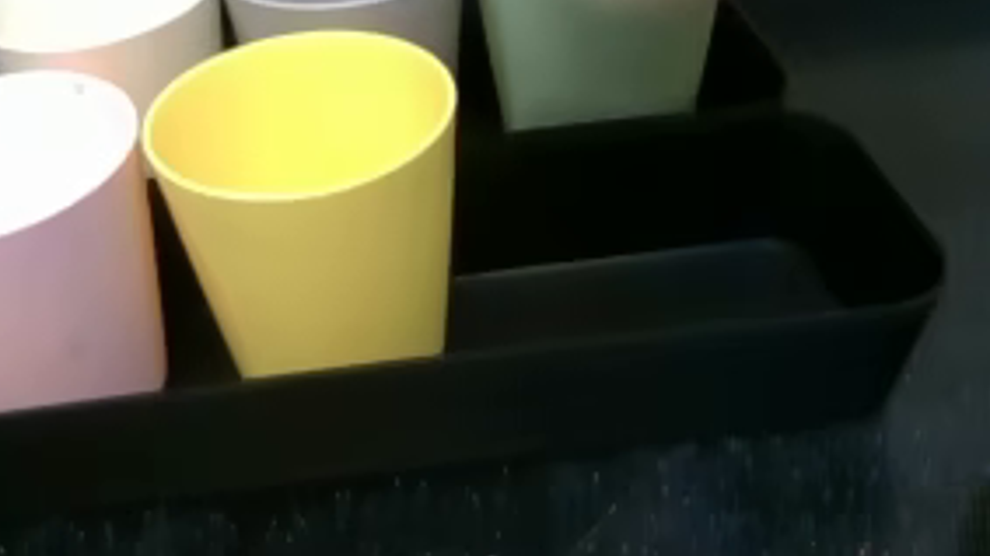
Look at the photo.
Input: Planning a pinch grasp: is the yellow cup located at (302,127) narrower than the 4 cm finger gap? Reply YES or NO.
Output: NO.
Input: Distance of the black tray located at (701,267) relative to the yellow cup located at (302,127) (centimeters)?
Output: About 12.5 cm.
